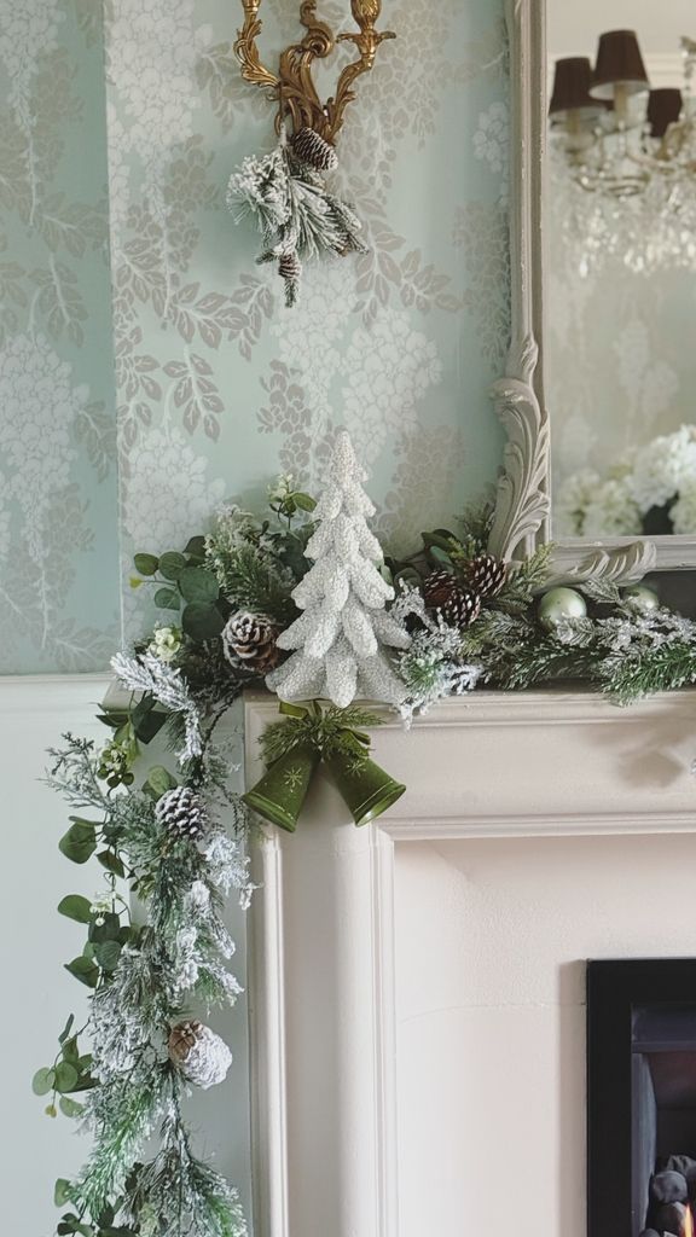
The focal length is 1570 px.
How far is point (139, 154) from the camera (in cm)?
205.3
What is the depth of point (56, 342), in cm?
238.1
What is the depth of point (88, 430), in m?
2.38
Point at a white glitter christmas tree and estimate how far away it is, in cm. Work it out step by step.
Position in the image: (341, 603)
Endpoints: (338, 707), (348, 436)
Size in the image = √((348 − 338)² + (707 − 436)²) = 271 px
Real size ≈ 33.0 cm
Depth = focal length × real size / size in the image = 1570 × 33.0 / 271 = 191.2 cm
